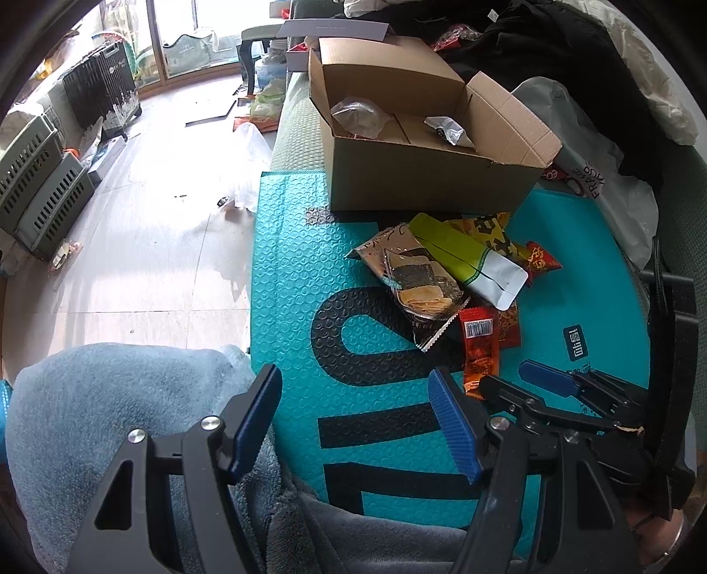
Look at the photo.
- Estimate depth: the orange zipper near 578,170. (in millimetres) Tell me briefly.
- I don't see the orange zipper anywhere in the frame.
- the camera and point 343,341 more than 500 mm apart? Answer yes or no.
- No
